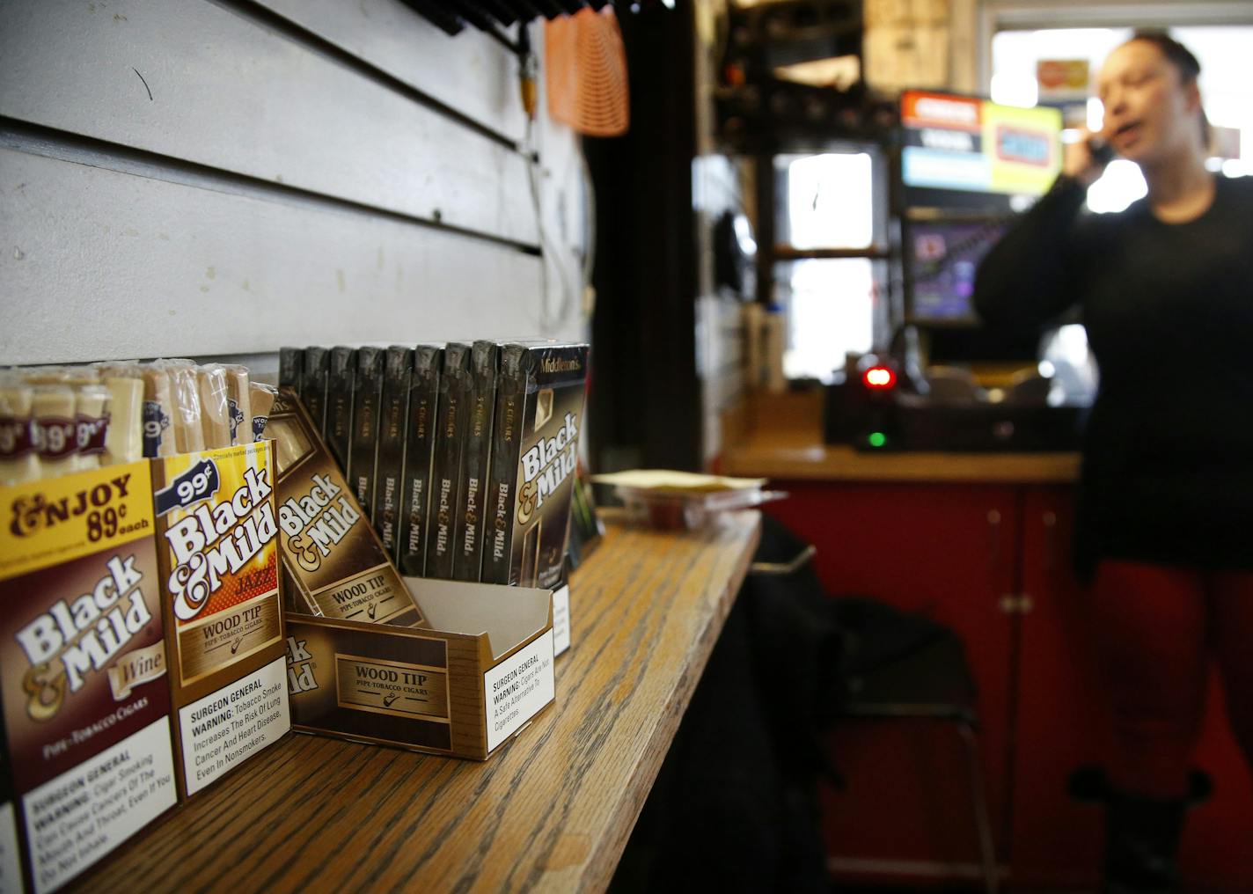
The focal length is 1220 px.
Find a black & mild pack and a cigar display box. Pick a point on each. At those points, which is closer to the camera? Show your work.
Black & mild pack: at (534, 463), depth ≈ 59.0 cm
Cigar display box: at (222, 605), depth ≈ 51.5 cm
Depths: 51.5 < 59.0
Closer to the camera: cigar display box
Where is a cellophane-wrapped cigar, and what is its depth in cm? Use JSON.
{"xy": [123, 412], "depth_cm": 48.5}
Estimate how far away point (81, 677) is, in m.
0.467
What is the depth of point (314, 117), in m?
0.675
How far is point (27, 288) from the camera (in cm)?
53.3
